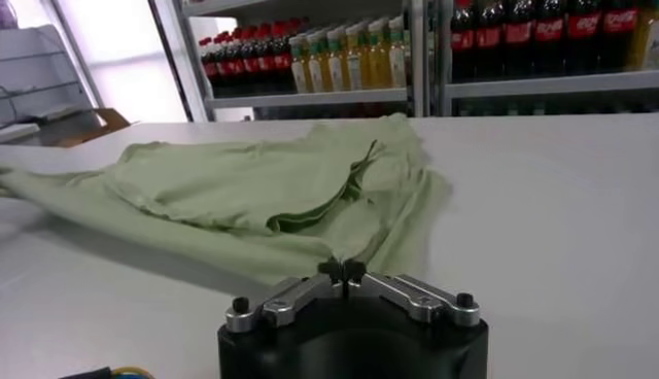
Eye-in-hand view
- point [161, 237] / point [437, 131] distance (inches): 15.6
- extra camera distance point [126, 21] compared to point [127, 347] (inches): 80.7
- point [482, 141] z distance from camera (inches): 17.8
